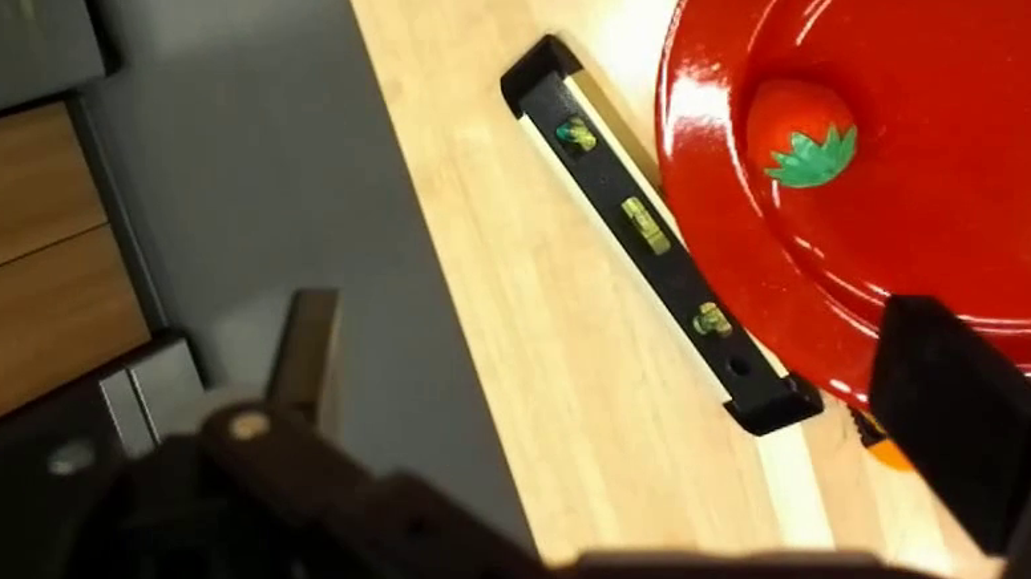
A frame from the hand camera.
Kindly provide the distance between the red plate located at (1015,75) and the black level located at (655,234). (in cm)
About 16.8 cm.
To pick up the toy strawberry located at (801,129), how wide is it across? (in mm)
About 44 mm.
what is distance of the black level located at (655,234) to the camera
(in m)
About 0.481 m.
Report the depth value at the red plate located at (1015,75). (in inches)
About 14.8 in.
